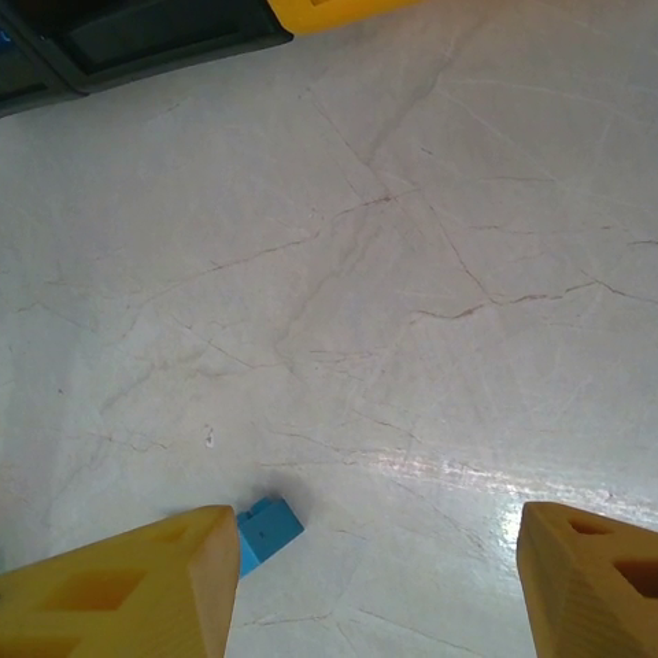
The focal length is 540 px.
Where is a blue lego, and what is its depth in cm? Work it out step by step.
Position in the image: (269, 527)
Opposite edges: (244, 513), (274, 553)
Apparent size = √((274 - 244)² + (553 - 513)²) = 50 px
True size ≈ 2.3 cm
Depth = focal length · true size / apparent size = 540 · 2.3 / 50 = 24.8 cm
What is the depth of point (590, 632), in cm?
6.5
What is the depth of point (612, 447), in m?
0.181
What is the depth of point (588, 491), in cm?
18.8
